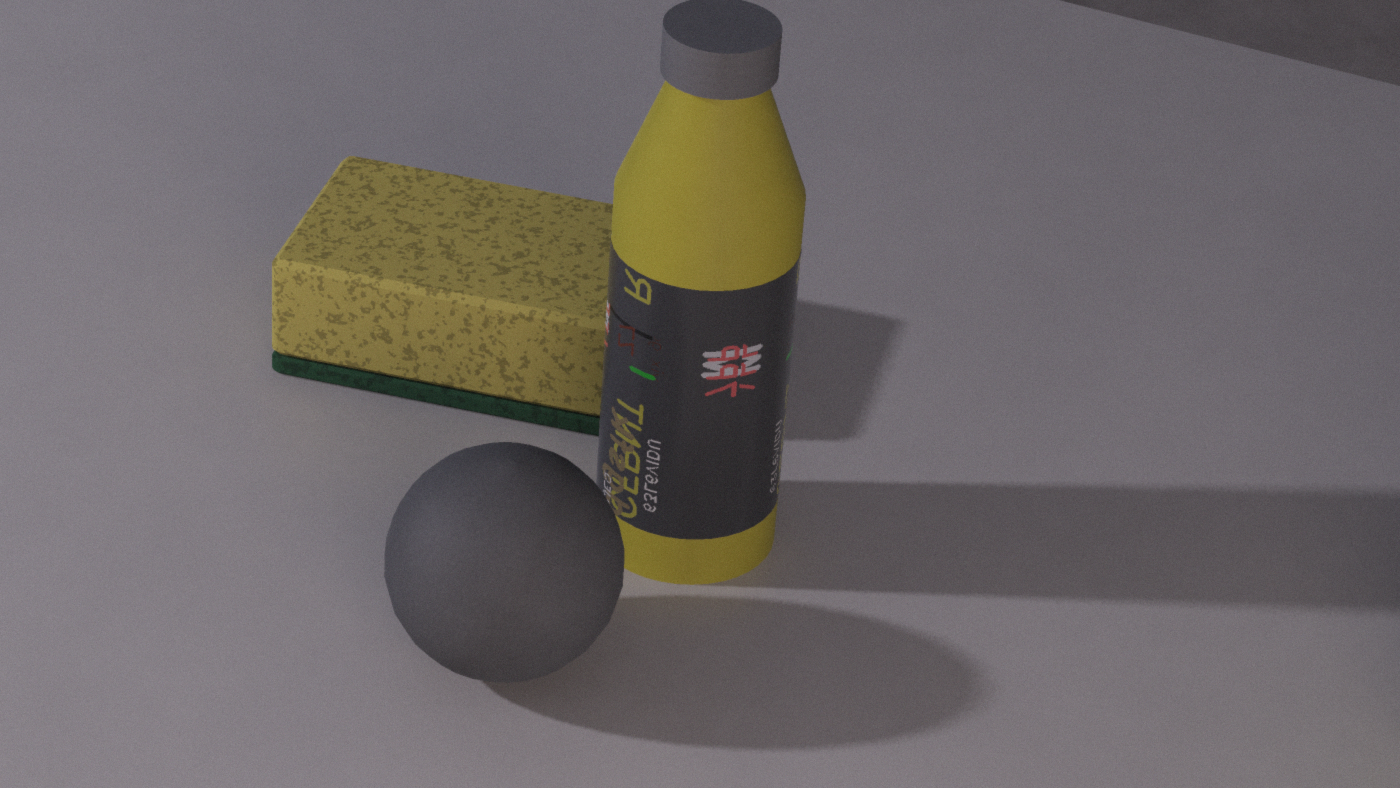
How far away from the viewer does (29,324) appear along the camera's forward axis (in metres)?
1.057

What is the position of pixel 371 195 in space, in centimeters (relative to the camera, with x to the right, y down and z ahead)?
(-9.6, -5.8, 105.6)

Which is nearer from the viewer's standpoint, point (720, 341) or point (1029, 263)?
point (720, 341)

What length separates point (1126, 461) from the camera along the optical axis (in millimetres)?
1035

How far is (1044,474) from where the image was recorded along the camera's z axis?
102.7 centimetres

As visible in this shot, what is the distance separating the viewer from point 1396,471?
1039 mm

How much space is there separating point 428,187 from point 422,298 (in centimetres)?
5.7

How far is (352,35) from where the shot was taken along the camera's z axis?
47.93 inches

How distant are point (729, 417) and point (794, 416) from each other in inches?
3.97

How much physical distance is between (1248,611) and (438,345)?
23.8 cm

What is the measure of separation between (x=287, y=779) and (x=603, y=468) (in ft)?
0.430

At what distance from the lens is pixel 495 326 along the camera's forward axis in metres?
1.016

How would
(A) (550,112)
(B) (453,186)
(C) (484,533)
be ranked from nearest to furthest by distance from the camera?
(C) (484,533) < (B) (453,186) < (A) (550,112)

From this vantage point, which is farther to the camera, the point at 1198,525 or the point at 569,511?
the point at 1198,525

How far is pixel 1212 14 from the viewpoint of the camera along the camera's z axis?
329.0cm

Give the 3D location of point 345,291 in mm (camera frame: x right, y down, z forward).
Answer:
(-100, -29, 1022)

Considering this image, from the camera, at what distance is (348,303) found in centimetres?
102.4
